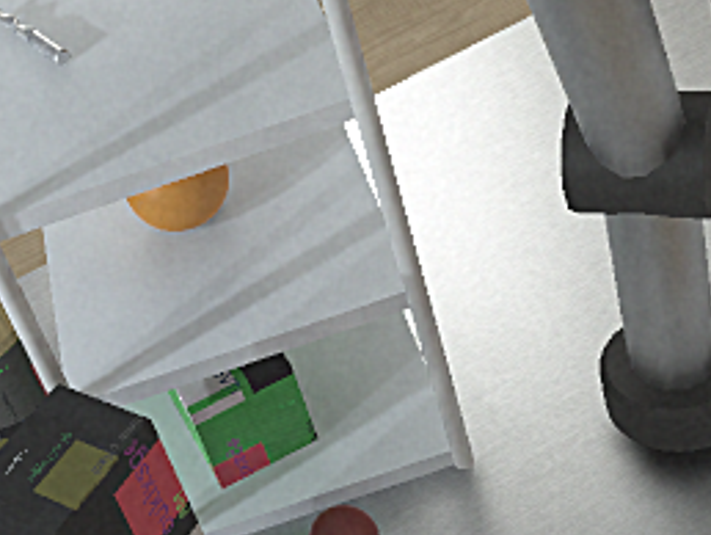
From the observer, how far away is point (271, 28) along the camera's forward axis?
0.795 metres

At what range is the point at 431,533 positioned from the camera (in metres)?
0.886

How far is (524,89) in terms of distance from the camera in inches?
45.64

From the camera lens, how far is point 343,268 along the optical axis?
33.31 inches

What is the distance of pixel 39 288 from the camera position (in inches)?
44.02

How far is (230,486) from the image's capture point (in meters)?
0.926

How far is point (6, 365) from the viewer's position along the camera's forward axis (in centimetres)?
92.0

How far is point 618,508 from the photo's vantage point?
2.861ft

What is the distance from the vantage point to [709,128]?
0.764m
